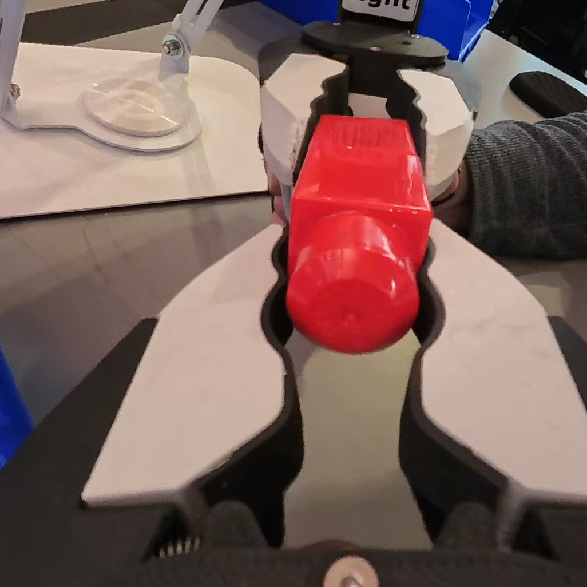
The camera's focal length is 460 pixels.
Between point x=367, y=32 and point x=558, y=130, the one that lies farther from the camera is point x=558, y=130.
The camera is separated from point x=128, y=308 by 23.7 centimeters.
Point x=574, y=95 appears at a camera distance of 58.1 centimeters.
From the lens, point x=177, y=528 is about 6.7 centimeters away.
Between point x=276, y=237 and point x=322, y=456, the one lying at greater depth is point x=322, y=456.
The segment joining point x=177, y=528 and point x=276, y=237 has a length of 7.0 centimeters.
